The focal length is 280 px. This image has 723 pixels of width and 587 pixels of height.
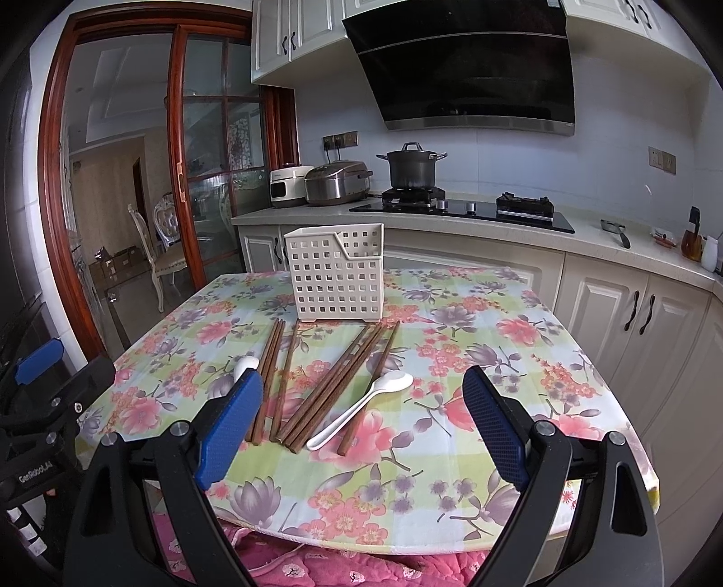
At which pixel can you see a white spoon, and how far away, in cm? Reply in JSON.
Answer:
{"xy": [392, 381], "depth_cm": 30.3}

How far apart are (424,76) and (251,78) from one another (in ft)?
3.44

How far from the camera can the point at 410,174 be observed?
1000 millimetres

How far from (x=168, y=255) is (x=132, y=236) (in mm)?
3103

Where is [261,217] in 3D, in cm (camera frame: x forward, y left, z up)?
(124.0, 48.9, 38.8)

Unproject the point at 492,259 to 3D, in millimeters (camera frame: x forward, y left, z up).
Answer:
(755, -380, 114)

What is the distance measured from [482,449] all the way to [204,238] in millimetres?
1671

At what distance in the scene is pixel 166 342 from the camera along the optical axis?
1.412 ft

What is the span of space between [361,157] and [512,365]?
57.45 inches

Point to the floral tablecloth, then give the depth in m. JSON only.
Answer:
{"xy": [497, 361], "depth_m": 0.342}

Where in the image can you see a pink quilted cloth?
[339, 565]

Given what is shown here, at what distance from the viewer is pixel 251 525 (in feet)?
0.54

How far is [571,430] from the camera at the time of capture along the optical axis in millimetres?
215

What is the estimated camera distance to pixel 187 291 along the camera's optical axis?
270.7cm

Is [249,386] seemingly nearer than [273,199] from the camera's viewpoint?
Yes

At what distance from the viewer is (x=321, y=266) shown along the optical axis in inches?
16.62

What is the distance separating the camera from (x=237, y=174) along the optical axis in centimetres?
149.9

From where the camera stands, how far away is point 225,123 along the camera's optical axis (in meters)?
1.30

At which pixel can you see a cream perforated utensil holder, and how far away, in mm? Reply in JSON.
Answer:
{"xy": [339, 276], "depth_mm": 428}

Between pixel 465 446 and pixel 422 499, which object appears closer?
pixel 422 499

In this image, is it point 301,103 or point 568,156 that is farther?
point 301,103
